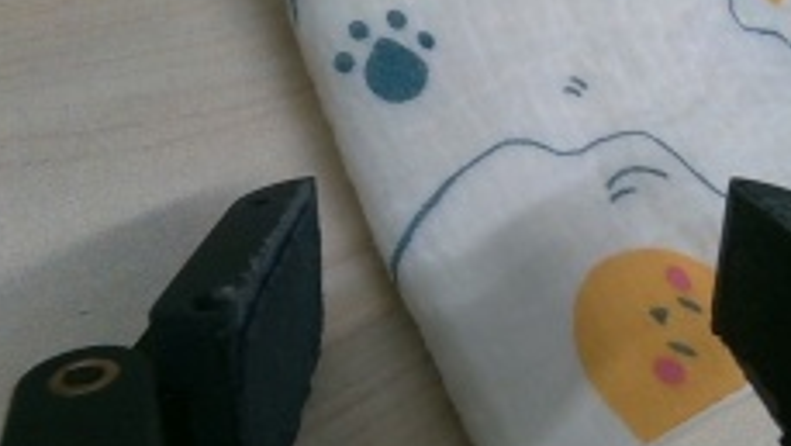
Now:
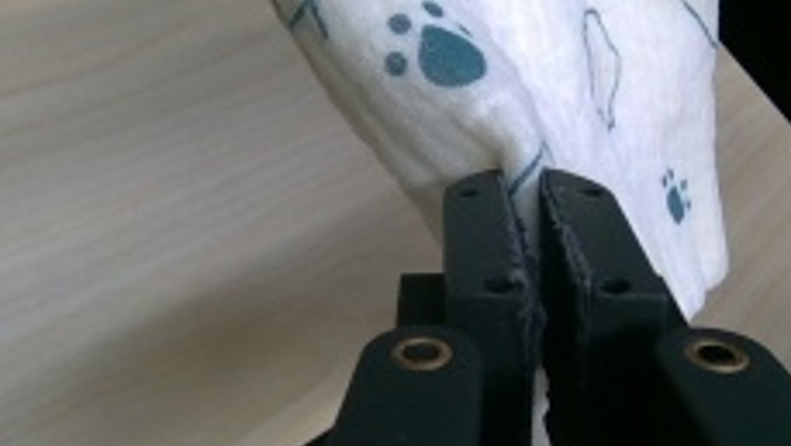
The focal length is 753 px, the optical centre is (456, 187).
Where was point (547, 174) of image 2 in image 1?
moved
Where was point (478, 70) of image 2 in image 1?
moved
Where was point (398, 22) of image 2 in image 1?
moved
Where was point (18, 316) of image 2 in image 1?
out of view
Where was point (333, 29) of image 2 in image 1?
moved
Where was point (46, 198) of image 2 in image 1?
out of view
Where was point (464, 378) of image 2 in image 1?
on the gripper
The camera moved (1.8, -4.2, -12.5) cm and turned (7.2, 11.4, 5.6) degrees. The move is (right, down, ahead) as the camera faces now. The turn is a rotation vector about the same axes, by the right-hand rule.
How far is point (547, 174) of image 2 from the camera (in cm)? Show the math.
In image 1: it moved, so can't triangulate
Estimated depth ≈ 11.6 cm
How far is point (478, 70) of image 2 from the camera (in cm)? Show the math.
In image 1: it moved, so can't triangulate
Estimated depth ≈ 11.6 cm
